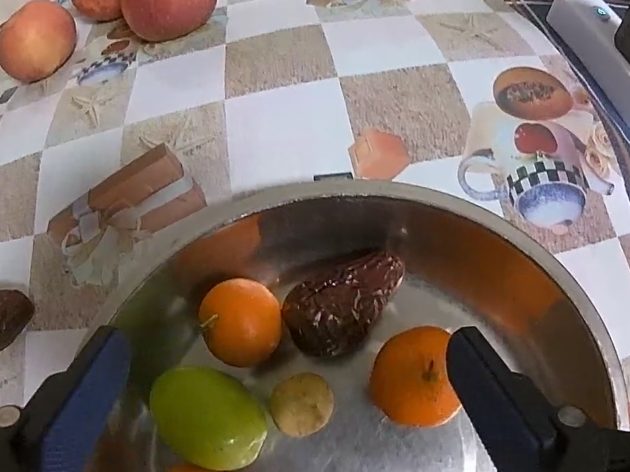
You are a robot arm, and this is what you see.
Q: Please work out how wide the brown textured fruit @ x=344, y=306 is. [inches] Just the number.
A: 1.2
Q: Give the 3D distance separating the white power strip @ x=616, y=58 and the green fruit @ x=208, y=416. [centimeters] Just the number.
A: 30.8
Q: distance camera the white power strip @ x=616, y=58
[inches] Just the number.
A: 7.5
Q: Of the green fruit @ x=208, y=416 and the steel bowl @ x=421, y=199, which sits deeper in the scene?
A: steel bowl
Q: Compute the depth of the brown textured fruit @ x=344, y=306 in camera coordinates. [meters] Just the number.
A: 0.156
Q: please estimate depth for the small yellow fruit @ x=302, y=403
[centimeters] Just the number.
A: 14.5
